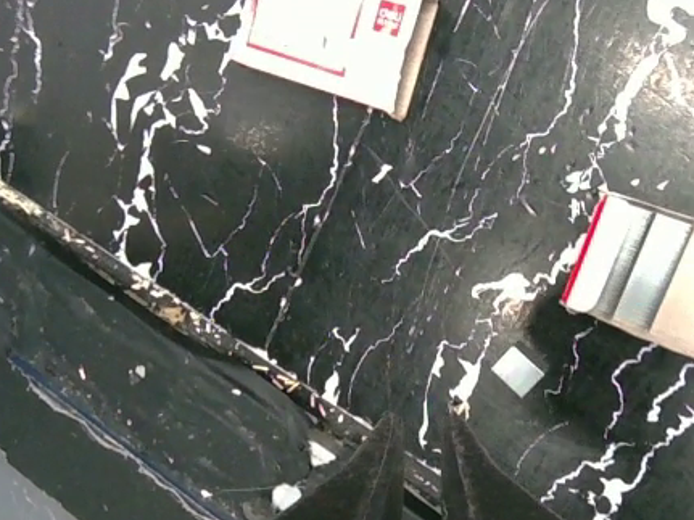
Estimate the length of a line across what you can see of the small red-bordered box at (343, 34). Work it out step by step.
Physical size ≈ 6.6 cm
Edges: (245, 6), (423, 58)
Size in pixels = sqrt((423 - 245)^2 + (58 - 6)^2) = 185 px
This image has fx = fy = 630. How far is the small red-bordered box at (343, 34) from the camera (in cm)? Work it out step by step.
Depth = focal length * physical size / size in pixels = 630 * 6.6 / 185 = 22.5 cm
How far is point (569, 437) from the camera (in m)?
0.226
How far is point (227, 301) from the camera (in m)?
0.263
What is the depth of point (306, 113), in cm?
23.3
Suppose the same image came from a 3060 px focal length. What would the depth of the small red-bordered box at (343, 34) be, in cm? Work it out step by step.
Depth = focal length * physical size / size in pixels = 3060 * 6.6 / 185 = 109.2 cm
